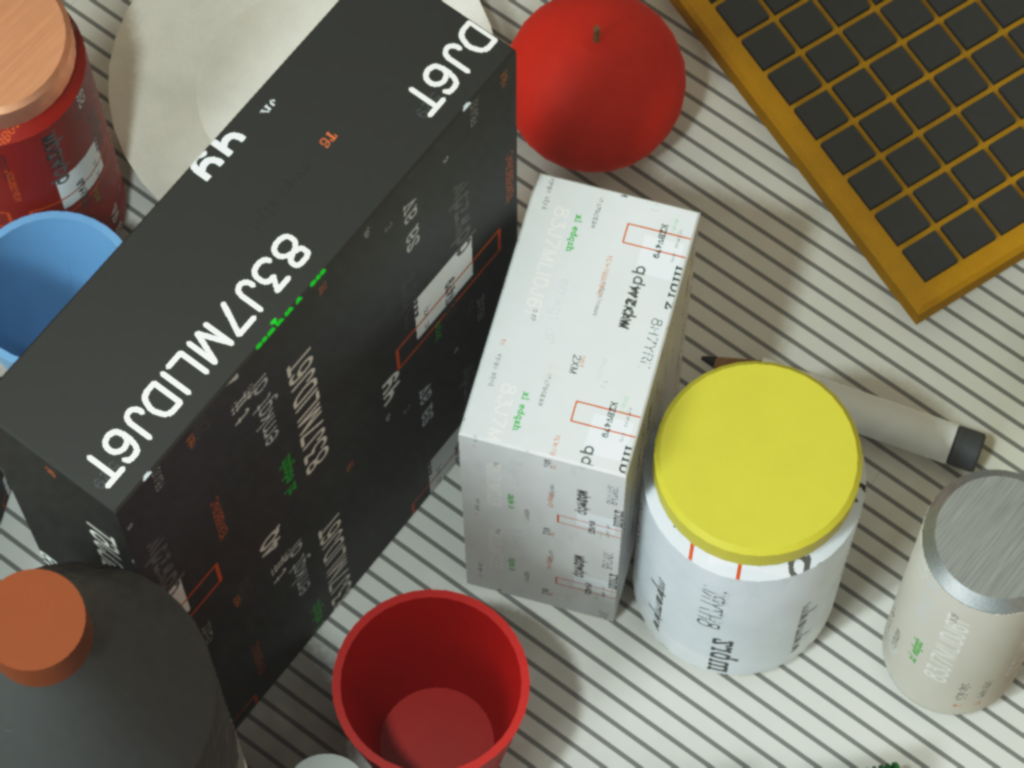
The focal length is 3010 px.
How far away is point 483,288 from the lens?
107.7cm

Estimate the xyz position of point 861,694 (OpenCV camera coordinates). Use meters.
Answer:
(0.135, 0.119, 1.159)

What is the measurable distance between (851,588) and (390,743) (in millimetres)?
190

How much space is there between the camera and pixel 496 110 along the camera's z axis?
3.170 ft

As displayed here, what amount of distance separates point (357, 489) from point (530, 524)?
0.064 meters

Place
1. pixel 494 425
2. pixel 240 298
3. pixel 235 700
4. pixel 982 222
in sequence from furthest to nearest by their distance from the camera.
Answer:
pixel 982 222, pixel 235 700, pixel 494 425, pixel 240 298

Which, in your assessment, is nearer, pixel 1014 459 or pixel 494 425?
pixel 494 425

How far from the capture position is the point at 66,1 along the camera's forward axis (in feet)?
4.183

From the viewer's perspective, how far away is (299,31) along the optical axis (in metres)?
1.265

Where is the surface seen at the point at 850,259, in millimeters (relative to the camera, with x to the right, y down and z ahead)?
(138, -51, 1228)

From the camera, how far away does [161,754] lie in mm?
898

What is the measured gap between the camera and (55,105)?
1108 millimetres

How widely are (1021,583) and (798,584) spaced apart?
0.261ft

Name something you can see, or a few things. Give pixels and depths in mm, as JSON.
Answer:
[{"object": "cup", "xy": [431, 683], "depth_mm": 1152}]

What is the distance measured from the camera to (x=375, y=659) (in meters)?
1.110

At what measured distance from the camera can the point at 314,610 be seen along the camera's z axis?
1.146 meters

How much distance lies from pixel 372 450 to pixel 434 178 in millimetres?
158

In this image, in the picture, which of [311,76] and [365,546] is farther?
[365,546]
